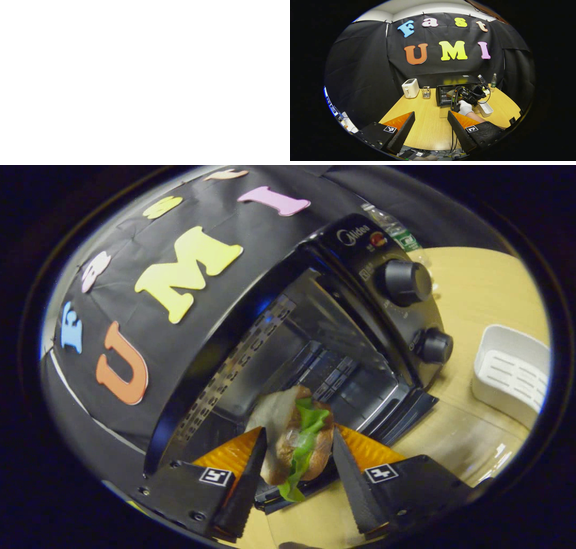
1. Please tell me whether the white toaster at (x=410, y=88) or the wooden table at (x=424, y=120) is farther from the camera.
the white toaster
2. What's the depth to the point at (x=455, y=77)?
623mm
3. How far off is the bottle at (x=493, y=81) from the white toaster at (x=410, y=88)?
842mm
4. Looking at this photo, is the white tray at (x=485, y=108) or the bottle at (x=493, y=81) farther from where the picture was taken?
the bottle
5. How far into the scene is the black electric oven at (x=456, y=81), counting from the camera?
501mm
